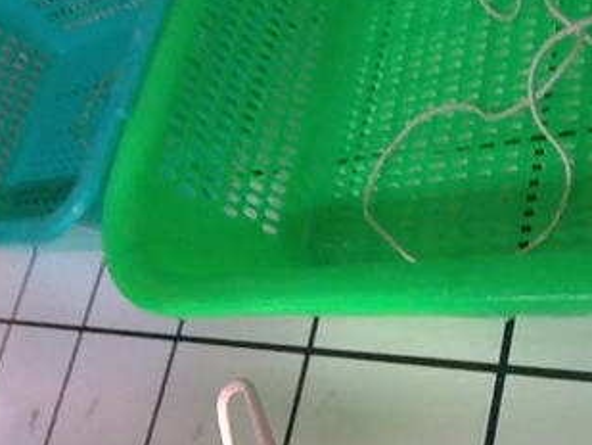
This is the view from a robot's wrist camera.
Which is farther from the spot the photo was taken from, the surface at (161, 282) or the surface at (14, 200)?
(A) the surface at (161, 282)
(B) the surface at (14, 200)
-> B
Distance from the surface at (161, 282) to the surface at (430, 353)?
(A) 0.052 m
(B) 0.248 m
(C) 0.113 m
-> C
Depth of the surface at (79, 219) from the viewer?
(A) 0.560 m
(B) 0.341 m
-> B
